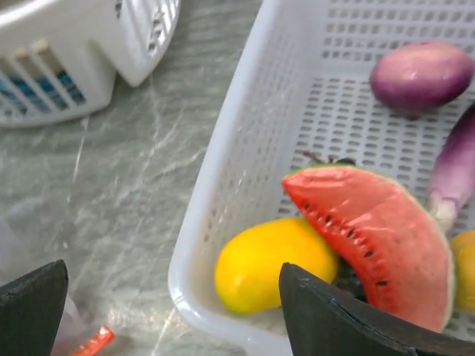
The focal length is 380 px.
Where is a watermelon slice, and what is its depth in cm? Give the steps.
Location: (364, 213)
Endpoints: (329, 165), (447, 321)
Size in the image = √((447 - 329)² + (321 - 165)²) = 196 px
Physical size ≈ 12.7 cm
Depth = focal length · physical size / size in the image = 380 · 12.7 / 196 = 24.6 cm
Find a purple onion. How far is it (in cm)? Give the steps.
Location: (419, 76)
Endpoints: (409, 45), (437, 107)
Size in the image = √((437 - 409)² + (107 - 45)²) = 68 px
Physical size ≈ 5.8 cm
Depth = focal length · physical size / size in the image = 380 · 5.8 / 68 = 32.4 cm
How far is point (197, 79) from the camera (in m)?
0.446
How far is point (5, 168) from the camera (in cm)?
45.9
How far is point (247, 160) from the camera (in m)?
0.307
